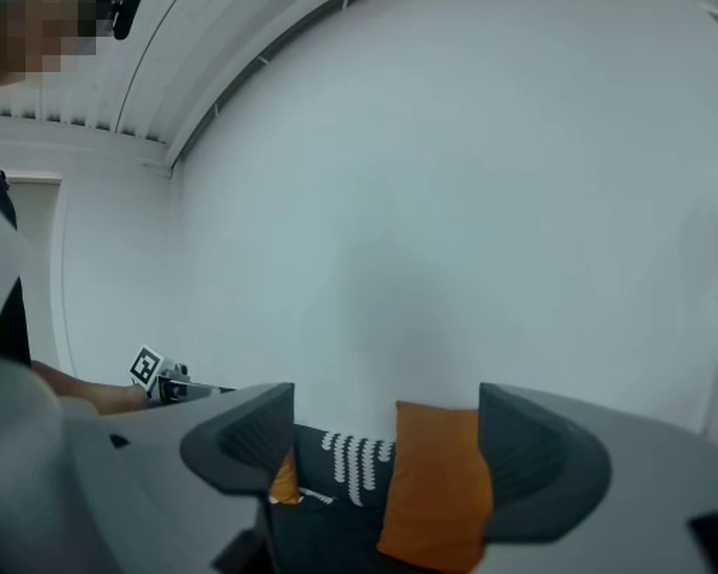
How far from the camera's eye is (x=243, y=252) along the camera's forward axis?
3.200 ft

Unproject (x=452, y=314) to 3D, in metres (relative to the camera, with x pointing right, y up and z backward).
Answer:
(0.252, -0.076, -0.537)

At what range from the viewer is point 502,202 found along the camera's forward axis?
0.445 meters

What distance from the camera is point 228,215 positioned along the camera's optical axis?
1043 mm

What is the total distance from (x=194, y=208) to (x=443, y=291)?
1.686 meters

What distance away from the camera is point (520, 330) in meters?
0.447

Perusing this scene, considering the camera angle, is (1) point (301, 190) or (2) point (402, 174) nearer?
(2) point (402, 174)

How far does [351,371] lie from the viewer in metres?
0.718

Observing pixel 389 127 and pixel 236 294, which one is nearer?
pixel 389 127

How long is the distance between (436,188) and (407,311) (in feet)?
1.177

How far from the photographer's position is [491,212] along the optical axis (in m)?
0.463

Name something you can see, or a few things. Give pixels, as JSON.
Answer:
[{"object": "pillow", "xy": [436, 485]}]

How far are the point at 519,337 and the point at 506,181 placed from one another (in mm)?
404

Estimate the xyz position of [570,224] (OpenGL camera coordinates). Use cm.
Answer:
(50.8, 15.2, -36.2)

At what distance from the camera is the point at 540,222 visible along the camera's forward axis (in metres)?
0.401

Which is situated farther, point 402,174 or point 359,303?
point 359,303

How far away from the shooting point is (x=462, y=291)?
1.702 feet

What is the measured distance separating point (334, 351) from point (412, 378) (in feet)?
0.939
